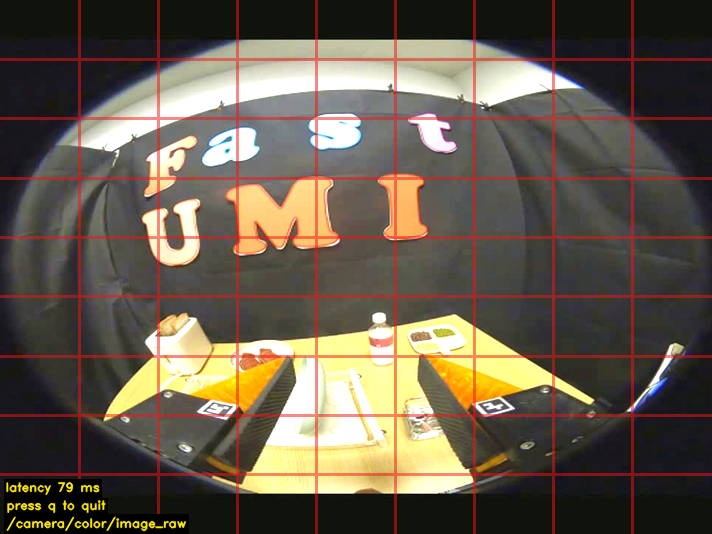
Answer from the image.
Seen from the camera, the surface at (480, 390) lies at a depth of 8.5 centimeters.
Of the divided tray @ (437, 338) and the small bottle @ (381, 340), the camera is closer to the small bottle.
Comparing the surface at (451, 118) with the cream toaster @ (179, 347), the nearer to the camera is the cream toaster @ (179, 347).
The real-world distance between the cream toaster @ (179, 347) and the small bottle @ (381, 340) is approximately 53.6 centimeters.
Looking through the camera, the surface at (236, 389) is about 8.9 centimeters away.
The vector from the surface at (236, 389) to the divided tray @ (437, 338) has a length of 65.4 centimeters.
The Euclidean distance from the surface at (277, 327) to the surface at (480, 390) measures 83.4 centimeters.
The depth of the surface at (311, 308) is 81.4 centimeters.
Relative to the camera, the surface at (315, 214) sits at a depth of 73.0 centimeters.
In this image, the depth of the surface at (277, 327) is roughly 82.3 centimeters.
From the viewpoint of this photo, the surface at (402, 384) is 50.2 centimeters away.
